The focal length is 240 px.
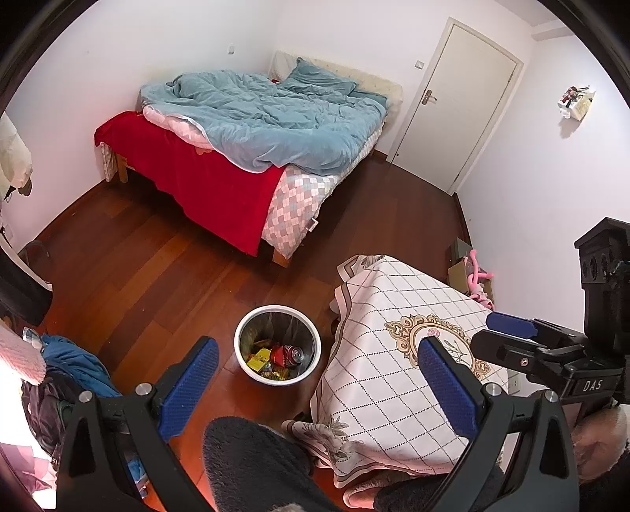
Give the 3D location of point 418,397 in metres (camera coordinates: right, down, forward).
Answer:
(0.233, 0.301, 0.468)

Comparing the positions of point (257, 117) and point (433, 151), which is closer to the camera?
point (257, 117)

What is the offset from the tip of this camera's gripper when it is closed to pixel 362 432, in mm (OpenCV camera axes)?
(89, 292, 262)

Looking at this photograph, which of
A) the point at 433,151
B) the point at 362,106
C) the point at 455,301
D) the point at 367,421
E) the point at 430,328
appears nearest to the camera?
the point at 367,421

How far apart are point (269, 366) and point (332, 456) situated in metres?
0.430

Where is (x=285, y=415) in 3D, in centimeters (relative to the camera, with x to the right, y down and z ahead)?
(-11.7, 52.9, 74.4)

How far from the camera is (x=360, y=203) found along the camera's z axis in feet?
5.740

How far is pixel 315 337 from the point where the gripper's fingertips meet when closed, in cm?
58.1

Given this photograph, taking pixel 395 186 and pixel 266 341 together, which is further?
pixel 395 186

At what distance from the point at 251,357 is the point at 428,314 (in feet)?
1.958

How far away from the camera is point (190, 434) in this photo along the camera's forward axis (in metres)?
0.594

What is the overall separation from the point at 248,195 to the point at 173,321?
0.591 meters

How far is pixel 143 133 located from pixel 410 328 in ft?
4.822

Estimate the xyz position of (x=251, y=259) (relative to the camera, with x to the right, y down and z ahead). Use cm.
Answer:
(-32.2, -4.0, 114.8)

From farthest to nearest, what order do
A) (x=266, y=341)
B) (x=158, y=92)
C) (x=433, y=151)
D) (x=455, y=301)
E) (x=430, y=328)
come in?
(x=433, y=151) → (x=158, y=92) → (x=266, y=341) → (x=455, y=301) → (x=430, y=328)

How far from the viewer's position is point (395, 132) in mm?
2291

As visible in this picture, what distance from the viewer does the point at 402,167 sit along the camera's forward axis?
2552mm

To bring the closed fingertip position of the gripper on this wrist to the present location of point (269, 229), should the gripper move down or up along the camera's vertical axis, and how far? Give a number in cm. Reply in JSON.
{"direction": "up", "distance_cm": 18.3}

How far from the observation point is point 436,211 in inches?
82.72

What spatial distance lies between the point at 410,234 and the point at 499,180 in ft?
3.330

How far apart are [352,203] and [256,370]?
53.78 inches

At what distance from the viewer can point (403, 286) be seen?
2.234 feet

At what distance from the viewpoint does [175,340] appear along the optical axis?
792mm

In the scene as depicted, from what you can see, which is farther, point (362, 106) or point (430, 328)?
point (362, 106)

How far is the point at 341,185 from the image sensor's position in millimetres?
1853

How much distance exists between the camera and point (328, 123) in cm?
122.8

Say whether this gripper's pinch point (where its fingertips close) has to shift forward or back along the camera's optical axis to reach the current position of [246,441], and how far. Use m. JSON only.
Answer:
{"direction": "forward", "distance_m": 0.177}
